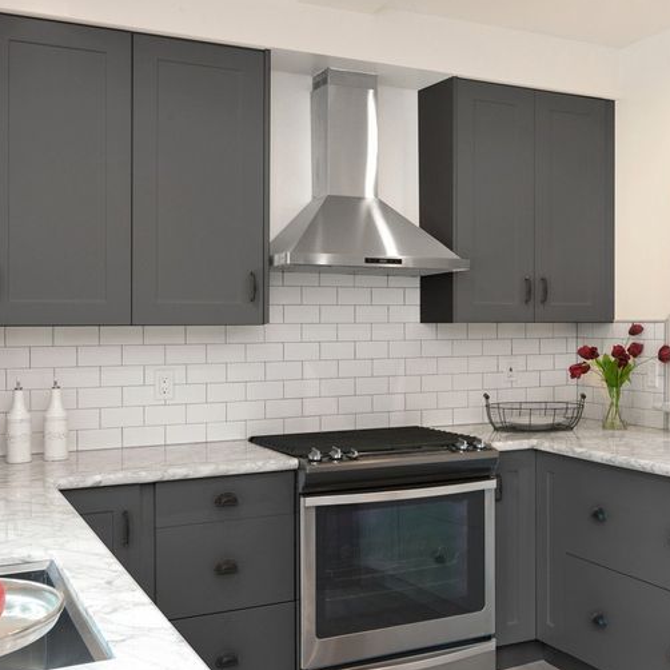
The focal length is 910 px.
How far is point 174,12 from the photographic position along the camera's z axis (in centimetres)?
328

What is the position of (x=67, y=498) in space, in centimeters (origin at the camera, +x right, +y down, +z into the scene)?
(-83, 51, 289)

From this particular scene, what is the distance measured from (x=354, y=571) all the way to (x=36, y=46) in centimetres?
209

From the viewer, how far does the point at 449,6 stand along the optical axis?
359 centimetres

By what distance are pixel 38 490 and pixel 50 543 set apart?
76 cm

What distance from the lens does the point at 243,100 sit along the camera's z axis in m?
3.41

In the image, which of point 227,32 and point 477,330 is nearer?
point 227,32

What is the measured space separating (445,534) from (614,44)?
2.31 m

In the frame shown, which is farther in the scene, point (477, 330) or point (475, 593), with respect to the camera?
point (477, 330)

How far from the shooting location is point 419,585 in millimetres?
3326

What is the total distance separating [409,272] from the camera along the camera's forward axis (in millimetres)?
3788

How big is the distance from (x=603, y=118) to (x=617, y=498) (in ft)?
6.00

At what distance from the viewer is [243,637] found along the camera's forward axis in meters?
3.11

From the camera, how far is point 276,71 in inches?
148

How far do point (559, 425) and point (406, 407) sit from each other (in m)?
0.67

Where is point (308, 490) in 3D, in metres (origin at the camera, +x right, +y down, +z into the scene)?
(-0.09, 0.54, 3.14)

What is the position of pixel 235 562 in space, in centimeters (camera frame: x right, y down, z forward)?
(-34, 77, 310)

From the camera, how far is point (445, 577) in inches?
133

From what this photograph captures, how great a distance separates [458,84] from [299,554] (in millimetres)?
2009

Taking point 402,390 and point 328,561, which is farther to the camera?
point 402,390

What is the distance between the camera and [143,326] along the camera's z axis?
3.38 m
